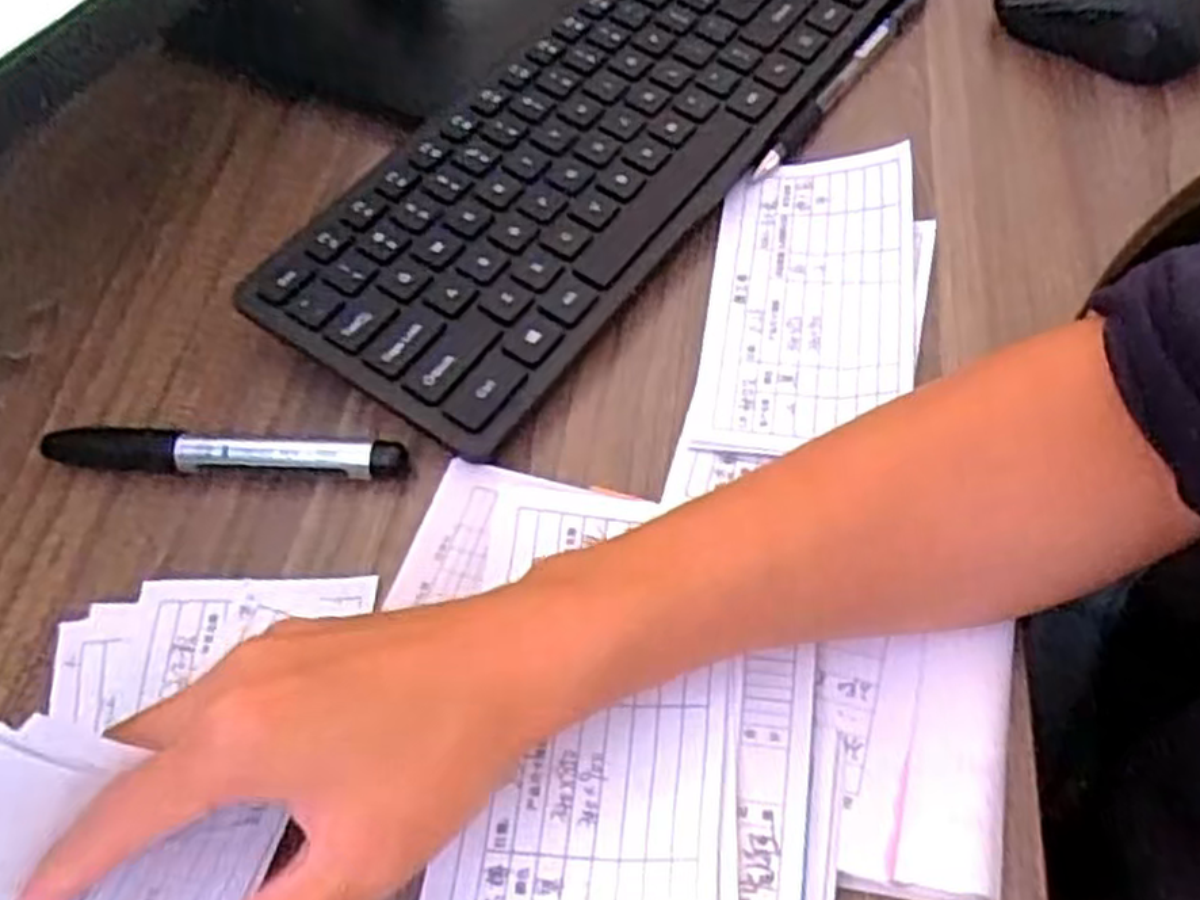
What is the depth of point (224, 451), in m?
0.348
